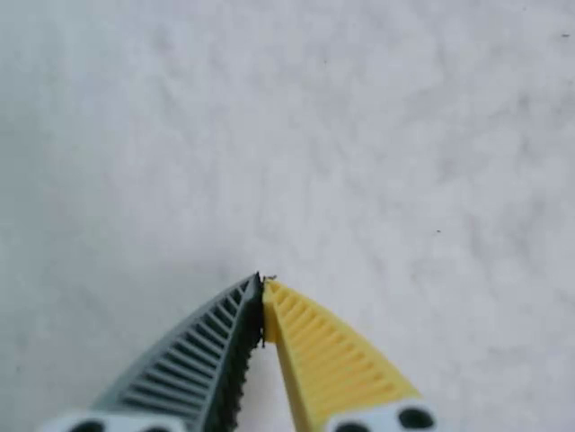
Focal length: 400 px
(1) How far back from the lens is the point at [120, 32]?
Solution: approximately 16 centimeters
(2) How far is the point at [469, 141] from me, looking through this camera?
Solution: approximately 15 centimeters
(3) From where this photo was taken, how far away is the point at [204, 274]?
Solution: approximately 14 centimeters
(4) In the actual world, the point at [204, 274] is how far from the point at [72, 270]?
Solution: approximately 5 centimeters
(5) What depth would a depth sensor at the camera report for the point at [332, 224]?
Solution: approximately 14 centimeters
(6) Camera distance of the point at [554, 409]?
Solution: approximately 13 centimeters
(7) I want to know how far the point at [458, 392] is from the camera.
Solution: approximately 13 centimeters
